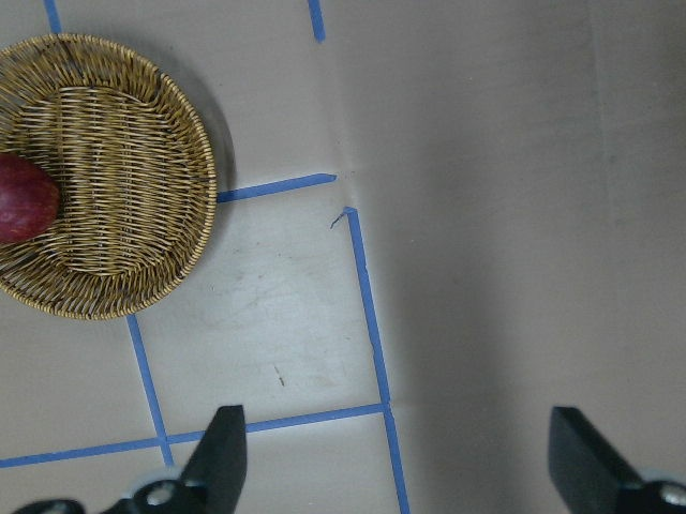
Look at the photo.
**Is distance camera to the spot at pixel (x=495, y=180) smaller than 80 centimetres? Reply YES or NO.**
YES

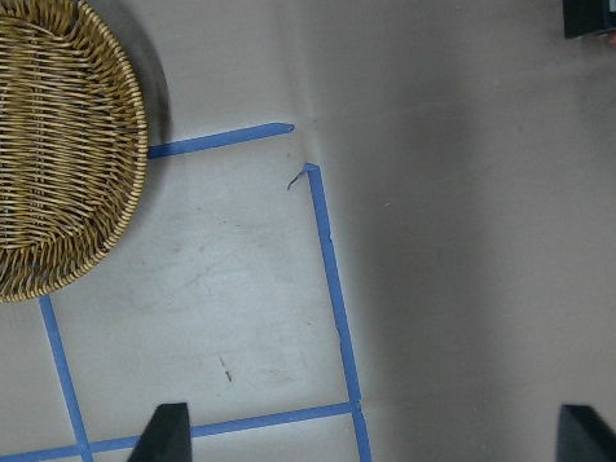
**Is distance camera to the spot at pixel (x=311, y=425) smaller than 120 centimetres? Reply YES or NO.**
YES

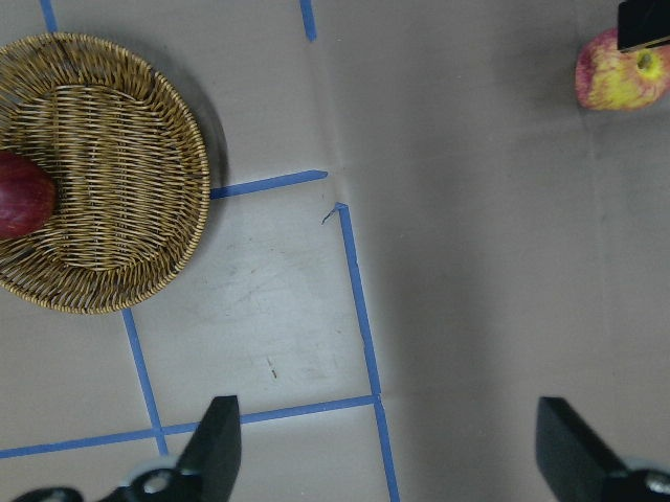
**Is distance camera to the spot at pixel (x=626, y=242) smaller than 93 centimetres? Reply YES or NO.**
YES

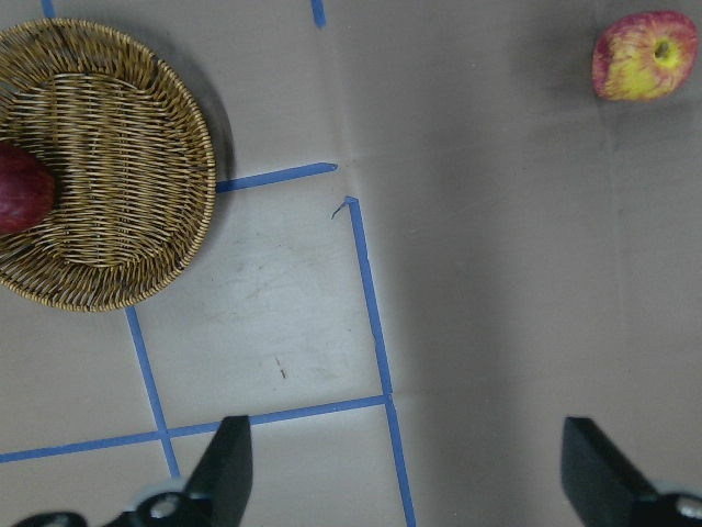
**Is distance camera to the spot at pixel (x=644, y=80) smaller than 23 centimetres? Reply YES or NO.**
NO

